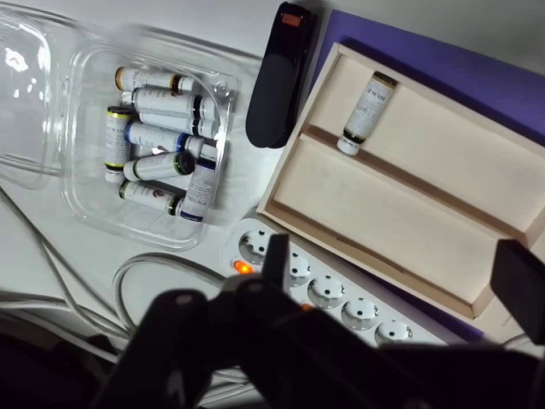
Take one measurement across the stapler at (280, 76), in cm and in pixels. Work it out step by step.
Actual size ≈ 3.7 cm
Opposite edges: (259, 71), (301, 81)
Size in the image = √((301 - 259)² + (81 - 71)²) = 43 px
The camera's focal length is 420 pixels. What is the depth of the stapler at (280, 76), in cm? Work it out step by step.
Depth = focal length · actual size / size in the image = 420 · 3.7 / 43 = 36.1 cm
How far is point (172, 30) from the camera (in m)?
0.407
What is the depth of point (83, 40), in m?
0.422
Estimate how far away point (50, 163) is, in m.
0.466
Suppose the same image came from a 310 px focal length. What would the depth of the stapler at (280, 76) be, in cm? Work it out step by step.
Depth = focal length · actual size / size in the image = 310 · 3.7 / 43 = 26.7 cm
